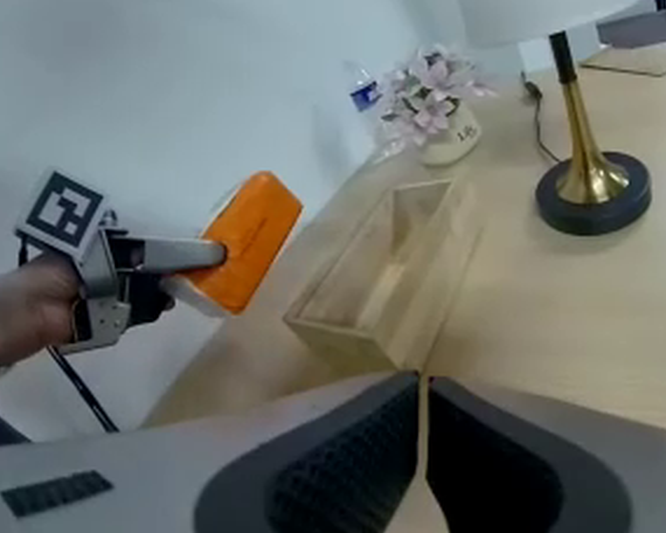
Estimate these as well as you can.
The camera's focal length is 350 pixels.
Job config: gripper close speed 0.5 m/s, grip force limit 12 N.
Input: depth from camera for the pack at pixel [246, 244]
Output: 36.4 cm
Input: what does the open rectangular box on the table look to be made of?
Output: light-coloured wood
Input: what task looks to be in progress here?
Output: A hand-held gripper is holding an orange and white item, probably to put it in the open box on the table.
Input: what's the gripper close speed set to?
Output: 0.5 m/s
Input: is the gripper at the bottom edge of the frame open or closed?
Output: closed, or very nearly
